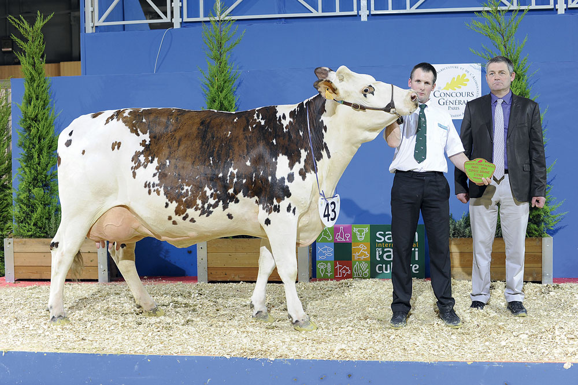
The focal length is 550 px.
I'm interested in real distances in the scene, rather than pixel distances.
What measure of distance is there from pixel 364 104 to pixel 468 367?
170cm

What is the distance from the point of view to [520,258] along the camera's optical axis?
14.3 feet

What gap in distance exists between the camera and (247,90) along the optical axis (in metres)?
6.48

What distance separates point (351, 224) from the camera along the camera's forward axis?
21.0ft

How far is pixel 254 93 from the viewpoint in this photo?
6.46m

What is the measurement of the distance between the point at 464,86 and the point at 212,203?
3834 millimetres

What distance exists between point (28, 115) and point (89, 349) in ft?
13.1

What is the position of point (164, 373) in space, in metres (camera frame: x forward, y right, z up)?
(3.09, -0.70, -1.02)

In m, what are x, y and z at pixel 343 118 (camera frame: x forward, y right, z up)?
(3.64, 0.36, 0.49)

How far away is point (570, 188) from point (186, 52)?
5.03m

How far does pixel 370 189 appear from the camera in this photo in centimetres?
636

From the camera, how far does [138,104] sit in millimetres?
6430

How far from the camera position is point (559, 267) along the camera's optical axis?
624 centimetres

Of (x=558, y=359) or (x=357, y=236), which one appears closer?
(x=558, y=359)

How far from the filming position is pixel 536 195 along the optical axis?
4230mm

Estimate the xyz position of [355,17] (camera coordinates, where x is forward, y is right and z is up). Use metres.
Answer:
(7.94, 0.97, 2.53)

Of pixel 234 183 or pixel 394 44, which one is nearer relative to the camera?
pixel 234 183

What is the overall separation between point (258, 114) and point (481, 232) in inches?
80.7

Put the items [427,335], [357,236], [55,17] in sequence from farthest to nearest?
1. [55,17]
2. [357,236]
3. [427,335]

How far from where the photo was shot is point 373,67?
20.4 ft

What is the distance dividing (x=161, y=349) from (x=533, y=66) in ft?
16.9

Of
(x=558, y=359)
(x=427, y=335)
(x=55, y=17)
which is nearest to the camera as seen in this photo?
(x=558, y=359)
